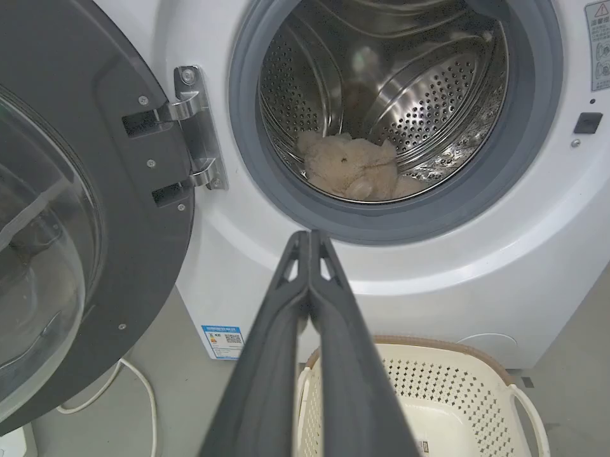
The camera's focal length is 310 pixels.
Q1. How far are the point at (x=525, y=185) and the point at (x=370, y=168) from each other? Report lengths in cm.
A1. approx. 26.7 cm

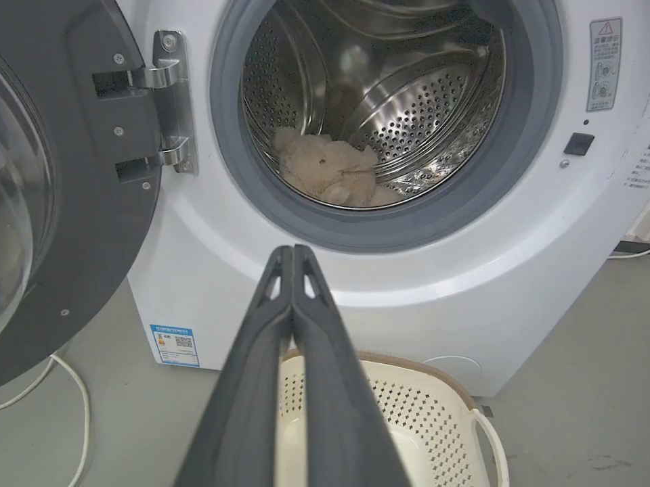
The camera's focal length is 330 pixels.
Q2. How far are the point at (x=284, y=87) and the point at (x=79, y=361) from each other? Report lengths in cm.
A2. approx. 66.4 cm

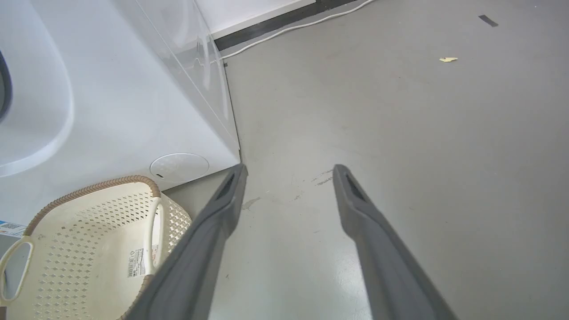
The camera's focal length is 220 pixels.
Q3. How far are the point at (x=376, y=68) and the point at (x=461, y=173) from each other? Report lengths in cm.
A3. approx. 36.1 cm

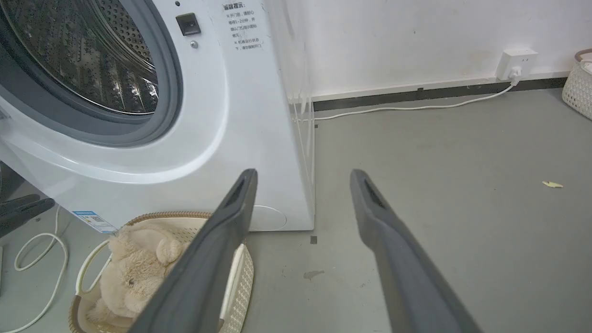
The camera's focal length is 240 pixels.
Q4. How far are the point at (x=558, y=37) and the point at (x=283, y=97) from each other? Report lengths in cm.
A4. approx. 96.4 cm

